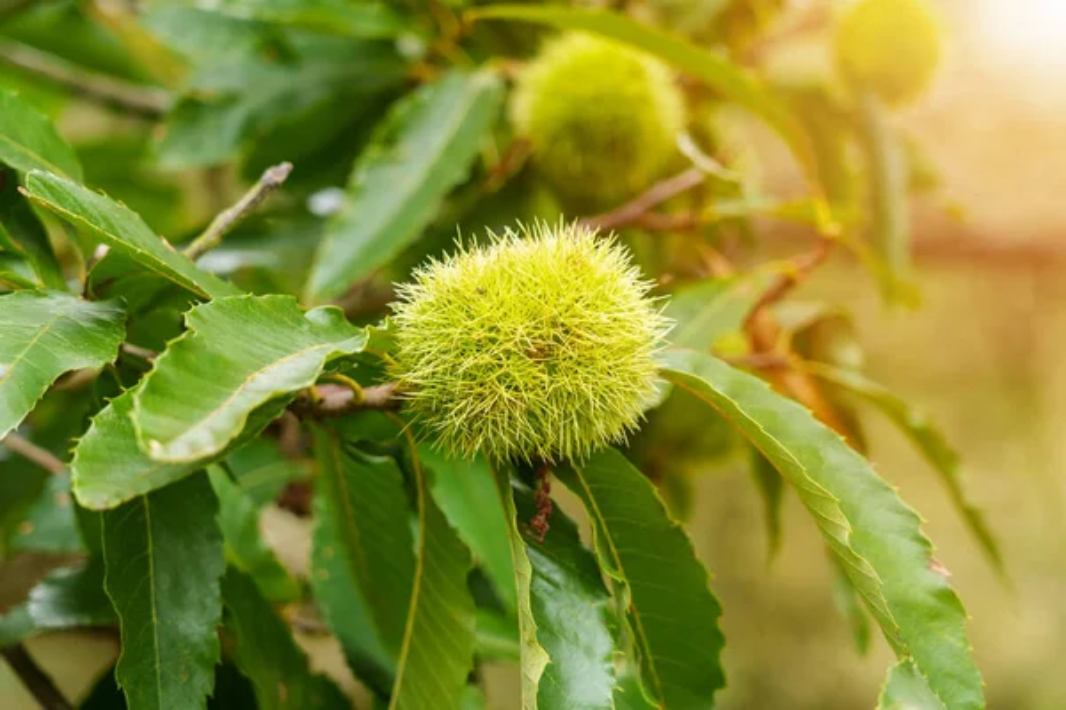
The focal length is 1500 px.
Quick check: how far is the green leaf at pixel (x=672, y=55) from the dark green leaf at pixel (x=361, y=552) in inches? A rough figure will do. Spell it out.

Seven inches

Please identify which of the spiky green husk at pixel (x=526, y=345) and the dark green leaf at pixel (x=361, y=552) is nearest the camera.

The spiky green husk

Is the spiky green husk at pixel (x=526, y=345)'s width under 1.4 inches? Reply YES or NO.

NO

